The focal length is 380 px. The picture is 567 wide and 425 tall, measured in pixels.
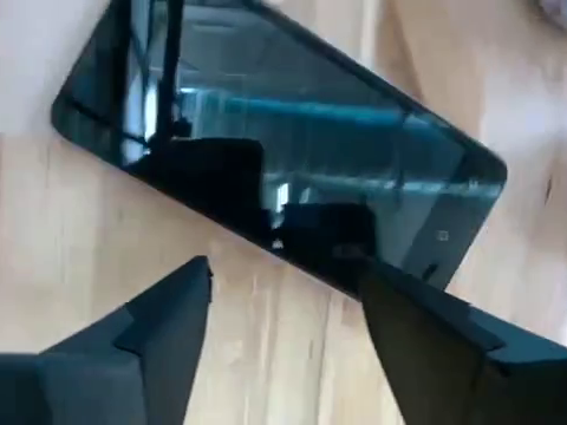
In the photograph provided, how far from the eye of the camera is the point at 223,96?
0.133 m

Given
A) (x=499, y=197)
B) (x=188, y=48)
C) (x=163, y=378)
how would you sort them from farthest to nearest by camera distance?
(x=499, y=197) → (x=188, y=48) → (x=163, y=378)

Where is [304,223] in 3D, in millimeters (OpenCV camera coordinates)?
(7, 4, 144)

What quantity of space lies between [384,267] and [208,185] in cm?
6.8

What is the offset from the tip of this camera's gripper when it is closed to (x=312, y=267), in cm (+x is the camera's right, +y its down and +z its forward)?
(0.7, 0.2, 3.5)

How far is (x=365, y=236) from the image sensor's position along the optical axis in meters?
0.149

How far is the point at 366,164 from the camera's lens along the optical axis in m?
0.146

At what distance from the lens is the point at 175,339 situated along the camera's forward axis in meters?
0.071

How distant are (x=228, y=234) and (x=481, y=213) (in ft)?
0.332

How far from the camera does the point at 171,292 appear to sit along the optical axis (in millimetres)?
78

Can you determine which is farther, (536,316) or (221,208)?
(536,316)

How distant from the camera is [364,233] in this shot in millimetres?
149

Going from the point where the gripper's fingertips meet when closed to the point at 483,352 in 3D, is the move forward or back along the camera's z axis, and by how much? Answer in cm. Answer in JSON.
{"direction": "back", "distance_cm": 4.9}

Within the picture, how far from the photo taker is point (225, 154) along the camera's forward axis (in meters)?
0.135

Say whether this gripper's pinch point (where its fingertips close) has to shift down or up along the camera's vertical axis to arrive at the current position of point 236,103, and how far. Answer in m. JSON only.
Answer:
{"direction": "up", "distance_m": 0.057}

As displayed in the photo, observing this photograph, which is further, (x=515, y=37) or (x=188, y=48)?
(x=515, y=37)

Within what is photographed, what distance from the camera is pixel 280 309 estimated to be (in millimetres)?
155

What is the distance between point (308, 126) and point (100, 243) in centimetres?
8.8

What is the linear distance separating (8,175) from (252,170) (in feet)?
0.284

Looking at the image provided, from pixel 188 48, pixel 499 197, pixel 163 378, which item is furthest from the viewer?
pixel 499 197

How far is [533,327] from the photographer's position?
0.569 ft

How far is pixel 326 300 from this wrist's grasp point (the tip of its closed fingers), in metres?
0.053

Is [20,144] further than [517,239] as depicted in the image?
No

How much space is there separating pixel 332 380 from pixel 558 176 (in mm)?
129

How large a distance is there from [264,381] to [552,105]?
0.547 feet

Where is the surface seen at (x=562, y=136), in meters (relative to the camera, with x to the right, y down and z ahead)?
(0.118, -0.032, 0.168)

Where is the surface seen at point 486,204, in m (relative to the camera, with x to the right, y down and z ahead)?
(0.080, -0.003, 0.158)
